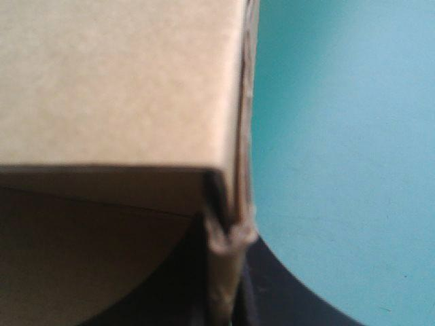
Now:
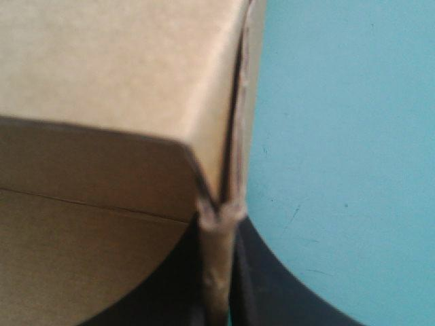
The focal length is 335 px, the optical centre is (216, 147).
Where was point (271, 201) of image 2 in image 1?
[404, 278]
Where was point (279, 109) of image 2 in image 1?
[400, 179]
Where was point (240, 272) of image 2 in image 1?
on the gripper
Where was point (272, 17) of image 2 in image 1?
[381, 95]
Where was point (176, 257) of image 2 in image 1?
on the gripper
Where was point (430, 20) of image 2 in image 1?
out of view
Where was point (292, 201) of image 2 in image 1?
[430, 282]
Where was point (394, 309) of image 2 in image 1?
out of view
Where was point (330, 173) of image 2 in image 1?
out of view
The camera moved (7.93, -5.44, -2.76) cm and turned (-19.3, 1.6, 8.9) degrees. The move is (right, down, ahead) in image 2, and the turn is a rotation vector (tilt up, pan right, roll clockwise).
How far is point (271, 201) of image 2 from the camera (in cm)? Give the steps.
Match in image 1: (404, 278)
Lens distortion: small
Without the rotation = (404, 278) rotated by (19.3, -1.6, -8.9) degrees = (390, 131)
Parallax in x = 390 − 271 = 119 px
Pixels from centre = 390 − 216 = 174 px
Depth = (focal length × move right − pixels from centre × move ahead) / parallax = (335 × 7.93 − 174 × (-2.76)) / 119 = (2656.55 − (-480.24)) / 119 = 3136.79 / 119 = 26.4 cm
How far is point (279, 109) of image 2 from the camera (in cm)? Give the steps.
Match in image 1: (400, 179)
Lens distortion: small
Without the rotation = (400, 179) rotated by (19.3, -1.6, -8.9) degrees = (389, 36)
Parallax in x = 389 − 279 = 110 px
Pixels from centre = 389 − 216 = 173 px
Depth = (focal length × move right − pixels from centre × move ahead) / parallax = (335 × 7.93 − 173 × (-2.76)) / 110 = (2656.55 − (-477.48)) / 110 = 3134.03 / 110 = 28.5 cm
